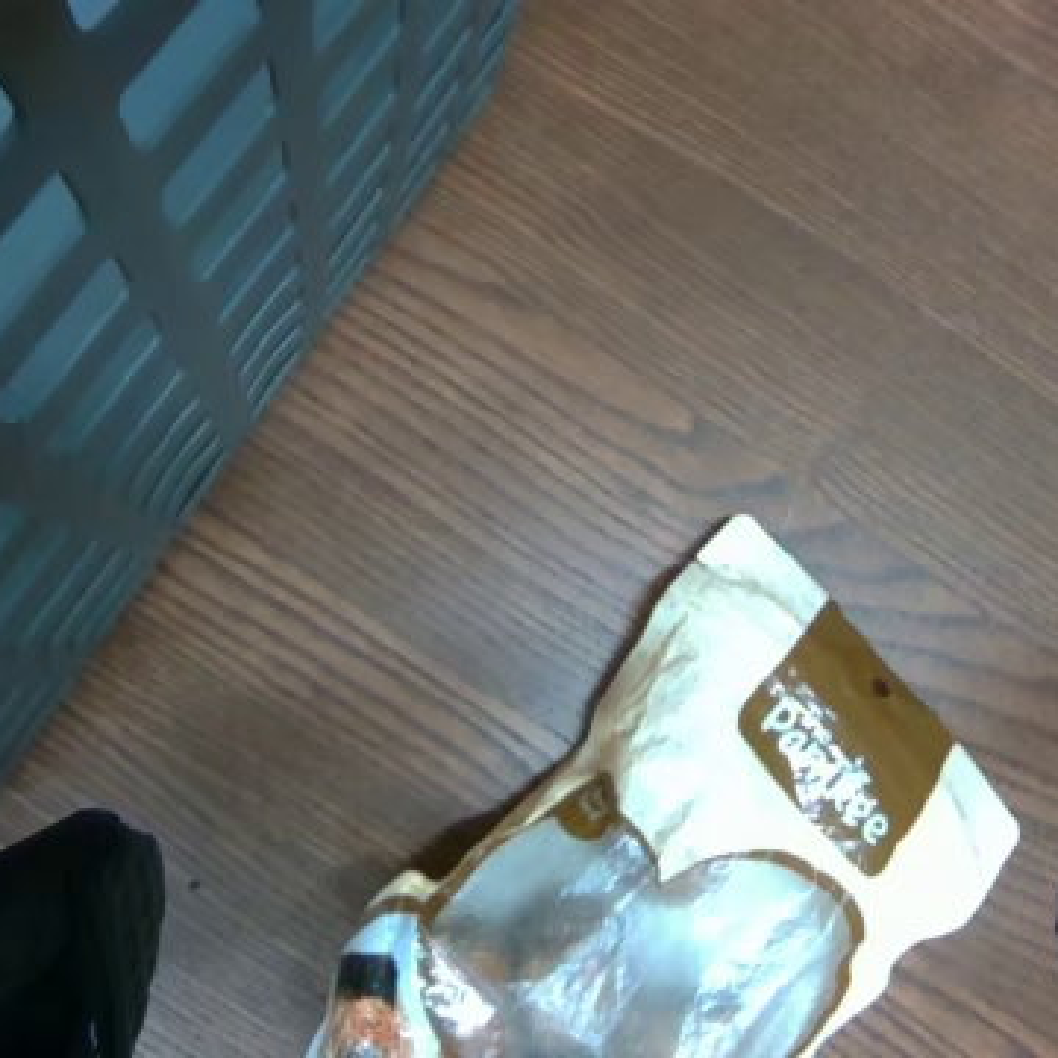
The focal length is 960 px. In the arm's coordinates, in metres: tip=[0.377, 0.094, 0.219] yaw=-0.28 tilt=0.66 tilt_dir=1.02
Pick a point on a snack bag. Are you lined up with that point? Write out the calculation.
Snack bag: pixel (765, 836)
Where the gripper would land if lowered straight down: (459, 751)
Gap right in the image ≈ 0.092 m
Gap up in the image ≈ -0.024 m
Image right, in the arm's axes = (cos(yaw), sin(yaw)) = (cos(-0.28), sin(-0.28)) = (0.961, -0.276)
Image up, in the arm's axes = (-sin(yaw), cos(yaw)) = (0.276, 0.961)
Move = gap right × image right + gap up × image up = 0.092 × (0.961, -0.276) + (-0.024) × (0.276, 0.961) = (0.082, -0.048) m
Goal = tip + move = (0.377, 0.094) + (0.082, -0.048) = (0.459, 0.046) m
Length of the move = √(0.082² + (-0.048)²) = 0.095 m
Lined up (within 0.02 m)? 0.095 ≥ 0.02, so no
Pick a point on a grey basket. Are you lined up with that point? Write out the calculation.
Grey basket: pixel (33, 207)
Where the gripper would land if lowered straight down: (459, 751)
Gap right in the image ≈ -0.063 m
Gap up in the image ≈ 0.072 m
Image right, in the arm's axes = (cos(yaw), sin(yaw)) = (cos(-0.28), sin(-0.28)) = (0.961, -0.276)
Image up, in the arm's axes = (-sin(yaw), cos(yaw)) = (0.276, 0.961)
Move = gap right × image right + gap up × image up = -0.063 × (0.961, -0.276) + 0.072 × (0.276, 0.961) = (-0.041, 0.087) m
Goal = tip + move = (0.377, 0.094) + (-0.041, 0.087) = (0.336, 0.181) m
Length of the move = √((-0.041)² + 0.087²) = 0.096 m
Lined up (within 0.02 m)? 0.096 ≥ 0.02, so no
